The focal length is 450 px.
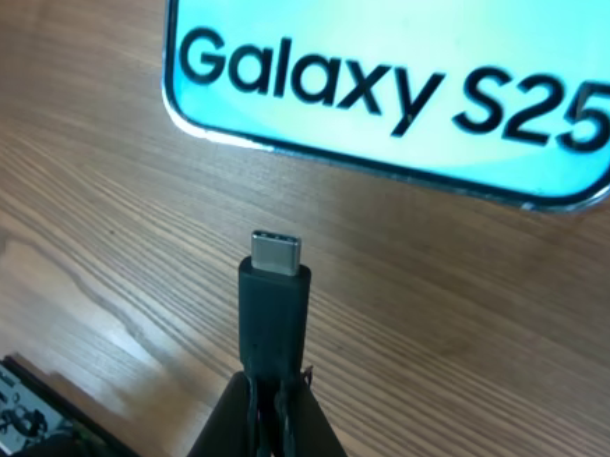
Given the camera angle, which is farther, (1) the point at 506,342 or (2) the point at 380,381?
(2) the point at 380,381

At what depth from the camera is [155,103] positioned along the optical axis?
0.454 meters

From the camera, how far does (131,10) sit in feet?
1.550

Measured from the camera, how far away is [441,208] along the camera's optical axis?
1.212 ft

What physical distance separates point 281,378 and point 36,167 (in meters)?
0.516

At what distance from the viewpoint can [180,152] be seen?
1.447 feet

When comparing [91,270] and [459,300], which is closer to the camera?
[459,300]

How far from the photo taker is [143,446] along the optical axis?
43.1 centimetres

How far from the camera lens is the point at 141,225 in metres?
0.448

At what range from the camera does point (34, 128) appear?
499 mm

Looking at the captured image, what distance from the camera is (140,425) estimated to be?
43.3 centimetres

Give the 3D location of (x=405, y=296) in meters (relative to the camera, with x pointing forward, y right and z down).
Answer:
(0.372, 0.080, 0.054)

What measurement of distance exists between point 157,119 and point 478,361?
14.45 inches

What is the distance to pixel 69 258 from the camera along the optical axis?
47.1 cm

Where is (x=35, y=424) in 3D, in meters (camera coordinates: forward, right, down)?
(0.435, -0.272, 0.198)

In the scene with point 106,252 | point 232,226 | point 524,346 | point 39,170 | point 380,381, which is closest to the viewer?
point 524,346

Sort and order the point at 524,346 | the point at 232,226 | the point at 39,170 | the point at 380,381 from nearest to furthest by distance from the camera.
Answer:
the point at 524,346 < the point at 380,381 < the point at 232,226 < the point at 39,170

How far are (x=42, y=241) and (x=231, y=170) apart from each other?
24.2 cm

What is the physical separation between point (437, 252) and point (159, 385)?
0.939 ft

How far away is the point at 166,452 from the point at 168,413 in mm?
37

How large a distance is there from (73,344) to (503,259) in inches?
16.64

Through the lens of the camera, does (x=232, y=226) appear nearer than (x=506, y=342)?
No

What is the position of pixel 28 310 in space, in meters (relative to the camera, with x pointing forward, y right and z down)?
(0.484, -0.311, 0.092)
